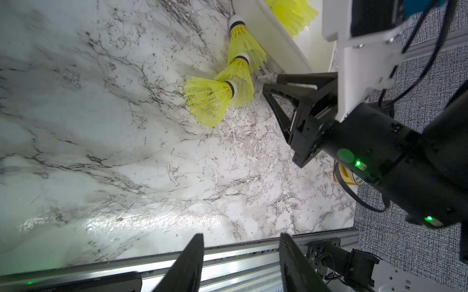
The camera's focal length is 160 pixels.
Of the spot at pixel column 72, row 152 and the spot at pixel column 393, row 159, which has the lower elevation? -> spot at pixel column 72, row 152
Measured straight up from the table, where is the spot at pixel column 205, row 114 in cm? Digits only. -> 1.8
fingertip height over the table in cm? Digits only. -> 15.9
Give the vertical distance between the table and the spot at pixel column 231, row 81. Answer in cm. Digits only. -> 3.1
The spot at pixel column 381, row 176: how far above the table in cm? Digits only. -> 19.5
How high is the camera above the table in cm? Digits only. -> 23.3
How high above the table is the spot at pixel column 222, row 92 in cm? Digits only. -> 4.4
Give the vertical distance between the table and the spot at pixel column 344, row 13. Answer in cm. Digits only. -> 18.4
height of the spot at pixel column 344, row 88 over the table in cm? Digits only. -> 17.8
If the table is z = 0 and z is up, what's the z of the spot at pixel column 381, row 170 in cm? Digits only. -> 19.5
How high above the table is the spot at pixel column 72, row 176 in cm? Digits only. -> 0.0
